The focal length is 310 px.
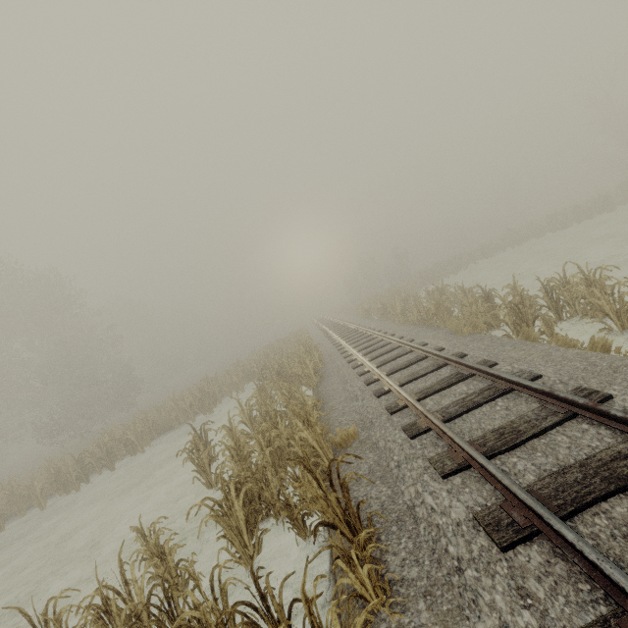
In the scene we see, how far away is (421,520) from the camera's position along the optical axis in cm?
376

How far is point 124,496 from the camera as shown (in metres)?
12.1

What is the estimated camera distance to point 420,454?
189 inches

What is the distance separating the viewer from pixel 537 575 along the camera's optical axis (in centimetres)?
257

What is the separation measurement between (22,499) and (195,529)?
15355mm

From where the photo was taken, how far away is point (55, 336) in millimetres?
33031

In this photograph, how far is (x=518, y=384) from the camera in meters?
5.23

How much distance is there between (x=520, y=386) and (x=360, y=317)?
2337cm

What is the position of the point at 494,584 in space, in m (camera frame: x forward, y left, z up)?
(2.67, -1.53, -2.30)

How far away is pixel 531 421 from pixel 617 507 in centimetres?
157

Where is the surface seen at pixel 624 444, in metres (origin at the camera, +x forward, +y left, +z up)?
(3.32, -3.29, -1.38)

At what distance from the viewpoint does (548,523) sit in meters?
2.72

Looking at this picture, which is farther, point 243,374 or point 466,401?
point 243,374

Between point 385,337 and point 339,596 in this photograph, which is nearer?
point 339,596

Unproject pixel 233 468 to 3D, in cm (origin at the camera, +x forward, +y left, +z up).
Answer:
(736, 190, -362)

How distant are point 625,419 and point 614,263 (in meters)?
15.0

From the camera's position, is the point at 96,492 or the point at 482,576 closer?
the point at 482,576

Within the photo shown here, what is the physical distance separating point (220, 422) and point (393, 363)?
10.8 meters

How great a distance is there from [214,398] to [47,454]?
1087 inches

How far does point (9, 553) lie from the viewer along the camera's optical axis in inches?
454

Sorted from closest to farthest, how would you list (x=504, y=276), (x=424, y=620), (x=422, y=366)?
(x=424, y=620), (x=422, y=366), (x=504, y=276)

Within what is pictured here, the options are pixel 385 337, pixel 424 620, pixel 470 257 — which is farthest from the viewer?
pixel 470 257
